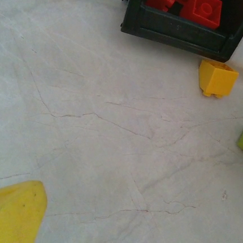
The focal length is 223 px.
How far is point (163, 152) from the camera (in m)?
0.223
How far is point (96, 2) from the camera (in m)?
0.230
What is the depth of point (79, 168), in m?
0.191
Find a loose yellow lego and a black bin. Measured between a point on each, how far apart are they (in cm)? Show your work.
Loose yellow lego: pixel (217, 77), depth ≈ 23.7 cm
Black bin: pixel (174, 31), depth ≈ 21.5 cm
Offset across the image ≈ 6.4 cm
Depth offset = 23.7 − 21.5 = 2.2 cm
Total distance = √(offset across the image² + depth offset²) = √(6.4² + 2.2²) = 6.8 cm
